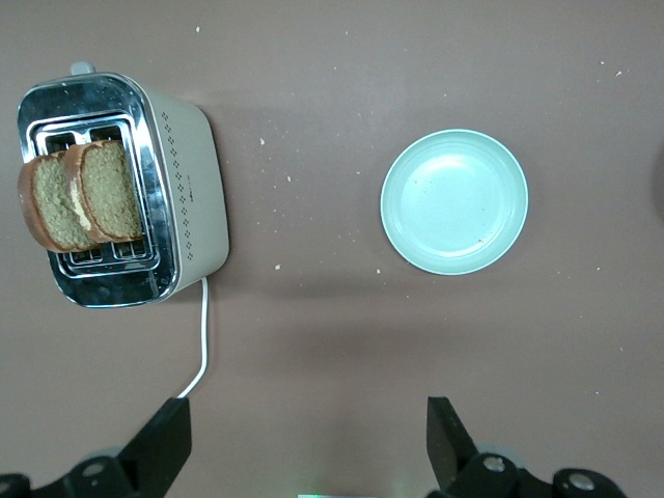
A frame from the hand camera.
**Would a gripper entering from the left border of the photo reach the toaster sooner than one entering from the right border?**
yes

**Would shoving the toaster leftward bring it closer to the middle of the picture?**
no

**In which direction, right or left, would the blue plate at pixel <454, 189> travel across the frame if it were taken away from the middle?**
right

